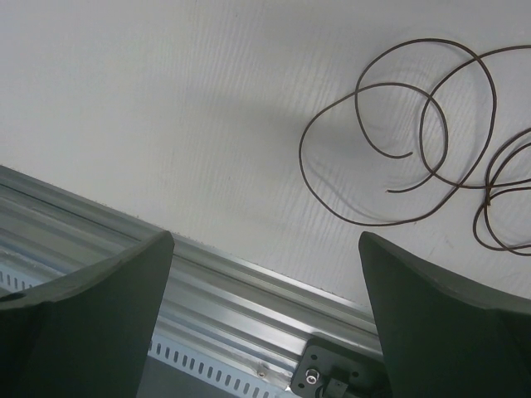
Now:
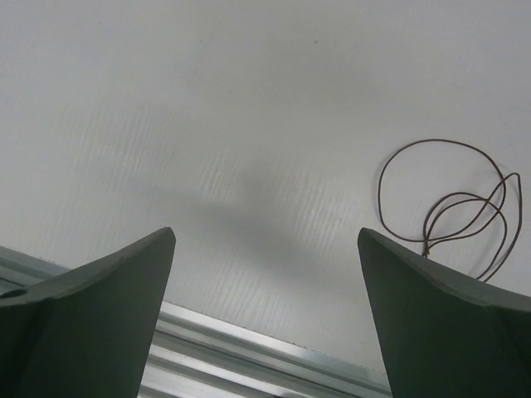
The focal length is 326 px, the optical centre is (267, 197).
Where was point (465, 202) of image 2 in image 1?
out of view
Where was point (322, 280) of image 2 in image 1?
[351, 230]
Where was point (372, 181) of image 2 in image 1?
[417, 113]
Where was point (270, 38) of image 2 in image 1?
out of view
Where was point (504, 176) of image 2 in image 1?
out of view
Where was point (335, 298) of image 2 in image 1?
hidden
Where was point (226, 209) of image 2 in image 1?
[245, 154]
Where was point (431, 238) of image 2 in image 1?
[496, 184]
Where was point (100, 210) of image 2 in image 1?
[132, 159]
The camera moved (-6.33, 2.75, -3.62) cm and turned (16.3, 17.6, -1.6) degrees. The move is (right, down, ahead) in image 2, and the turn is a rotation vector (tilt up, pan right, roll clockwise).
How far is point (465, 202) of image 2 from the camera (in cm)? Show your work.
In image 1: out of view, so can't triangulate
Depth by eye ≈ 29.4 cm
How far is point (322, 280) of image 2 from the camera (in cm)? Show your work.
In image 1: (351, 230)
Lens distortion: small
Without the rotation = (351, 230) rotated by (-16.3, -17.6, 1.6) degrees = (248, 328)
Parallax in x = 248 − 322 = -74 px
Pixels from centre = 248 − 267 = -19 px
Depth = (focal length × move right − pixels from centre × move ahead) / parallax = (326 × (-6.33) − (-19) × (-3.62)) / (-74) = (-2063.58 − 68.78) / (-74) = -2132.36 / (-74) = 28.8 cm
